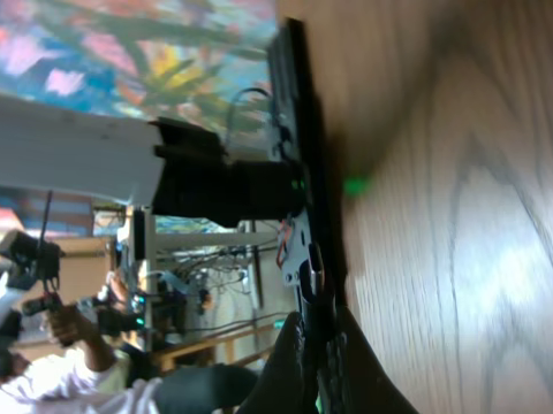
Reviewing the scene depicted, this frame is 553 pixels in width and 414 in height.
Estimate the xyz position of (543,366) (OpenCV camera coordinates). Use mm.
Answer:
(147, 88, 193)

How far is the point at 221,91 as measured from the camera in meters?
1.291

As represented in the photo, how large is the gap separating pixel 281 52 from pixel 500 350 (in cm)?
37.7

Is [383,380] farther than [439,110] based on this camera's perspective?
No

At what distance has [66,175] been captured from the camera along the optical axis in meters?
0.279

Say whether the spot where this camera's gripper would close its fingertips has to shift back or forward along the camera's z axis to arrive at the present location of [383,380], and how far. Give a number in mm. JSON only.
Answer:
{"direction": "back", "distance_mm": 29}

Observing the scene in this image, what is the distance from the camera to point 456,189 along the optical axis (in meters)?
0.244

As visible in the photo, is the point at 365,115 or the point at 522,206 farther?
the point at 365,115

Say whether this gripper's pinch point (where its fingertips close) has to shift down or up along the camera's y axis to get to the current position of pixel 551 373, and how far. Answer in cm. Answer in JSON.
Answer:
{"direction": "down", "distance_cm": 5.6}

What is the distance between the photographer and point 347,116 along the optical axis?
1.181 ft

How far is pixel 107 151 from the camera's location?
289 millimetres

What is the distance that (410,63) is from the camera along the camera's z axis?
28.3cm

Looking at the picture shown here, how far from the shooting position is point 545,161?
19.2cm

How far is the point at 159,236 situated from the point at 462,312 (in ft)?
4.801

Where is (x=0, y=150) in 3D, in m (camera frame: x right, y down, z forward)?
(-0.180, -0.037, 0.259)

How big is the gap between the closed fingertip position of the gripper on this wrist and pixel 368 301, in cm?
25.2

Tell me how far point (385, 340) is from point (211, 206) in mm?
192

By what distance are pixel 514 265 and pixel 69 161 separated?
0.992 ft

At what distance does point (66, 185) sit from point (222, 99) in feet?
3.682

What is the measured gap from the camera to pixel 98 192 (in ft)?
0.959

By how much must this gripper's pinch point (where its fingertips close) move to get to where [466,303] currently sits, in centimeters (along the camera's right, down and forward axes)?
(11.8, 3.0, 14.3)

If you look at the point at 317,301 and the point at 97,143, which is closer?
the point at 317,301

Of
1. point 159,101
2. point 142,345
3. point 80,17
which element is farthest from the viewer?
point 142,345

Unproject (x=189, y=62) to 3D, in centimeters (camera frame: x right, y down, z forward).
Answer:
(-25.4, -42.6, 112.2)

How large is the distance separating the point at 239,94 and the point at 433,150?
1141 mm

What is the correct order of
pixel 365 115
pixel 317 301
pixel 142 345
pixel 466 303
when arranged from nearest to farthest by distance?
pixel 317 301 → pixel 466 303 → pixel 365 115 → pixel 142 345

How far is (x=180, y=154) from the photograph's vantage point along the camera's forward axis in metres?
0.323
